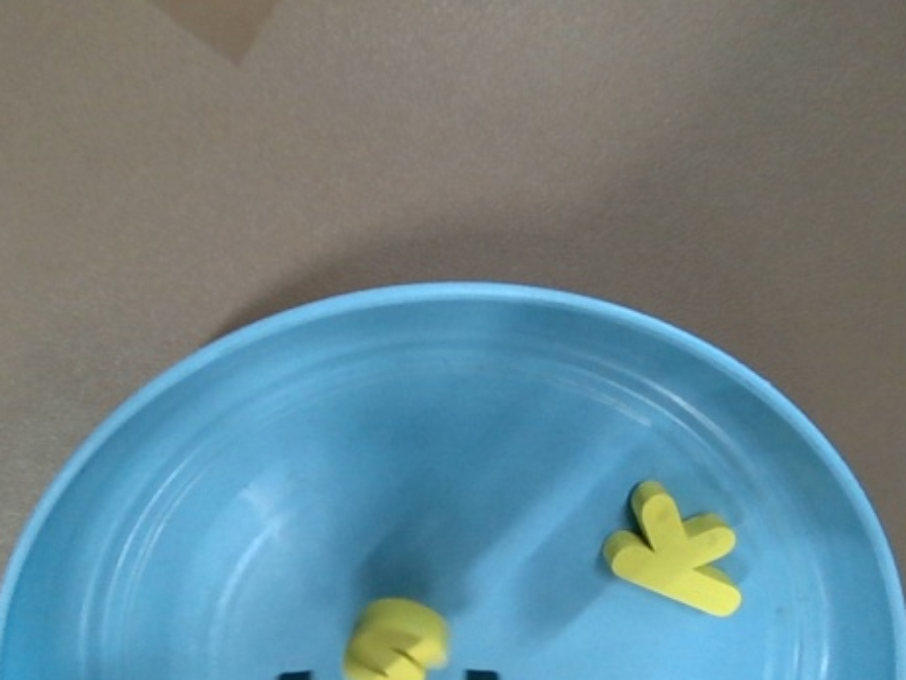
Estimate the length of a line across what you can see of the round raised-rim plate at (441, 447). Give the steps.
Real size ≈ 18.2 cm
Edges: (2, 586), (899, 586)
Size in pixels = 899 - 2 = 897 px
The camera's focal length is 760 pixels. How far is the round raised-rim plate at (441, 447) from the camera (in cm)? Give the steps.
Depth = focal length · real size / size in pixels = 760 · 18.2 / 897 = 15.4 cm
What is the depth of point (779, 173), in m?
0.155
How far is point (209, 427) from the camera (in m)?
0.157
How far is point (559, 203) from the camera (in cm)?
15.5
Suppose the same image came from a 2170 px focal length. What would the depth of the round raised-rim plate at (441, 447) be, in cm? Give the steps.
Depth = focal length · real size / size in pixels = 2170 · 18.2 / 897 = 44.0 cm
